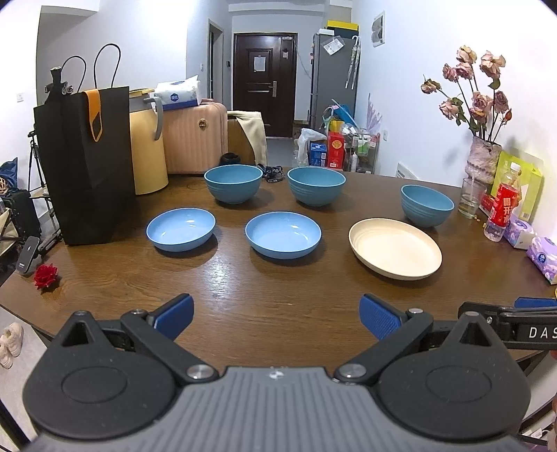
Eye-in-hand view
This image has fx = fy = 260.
Find the depth of the black paper bag at [85, 163].
0.393 m
Could you tell me how far apart the point at [417, 46] and the point at [204, 243] really are?
1.808 m
Which is farther from the spot the photo was taken from, the point at [204, 243] or the point at [417, 46]?
The point at [417, 46]
Guess how far the cream plate at [395, 248] is from the lens.
0.504 m
